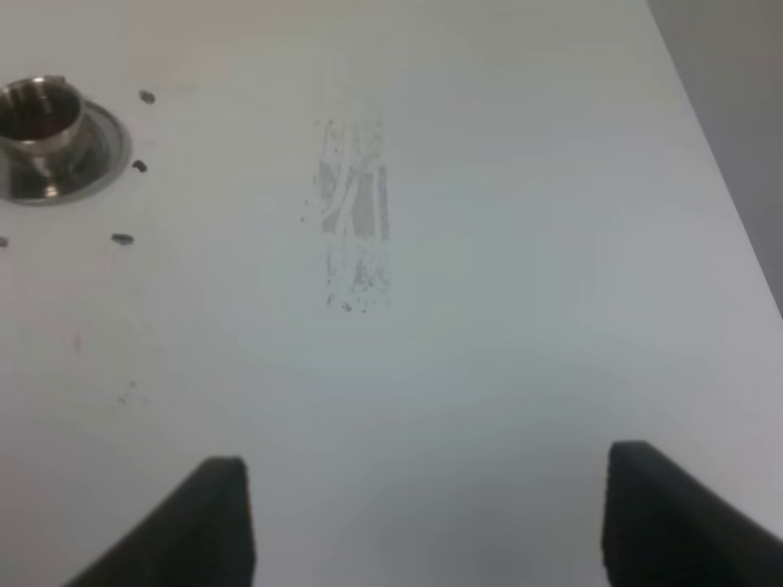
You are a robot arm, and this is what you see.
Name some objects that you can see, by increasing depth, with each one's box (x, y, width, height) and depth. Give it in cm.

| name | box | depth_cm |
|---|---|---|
| metal cup | [0, 76, 89, 121] | 46.8 |
| metal saucer | [0, 102, 131, 103] | 47.8 |

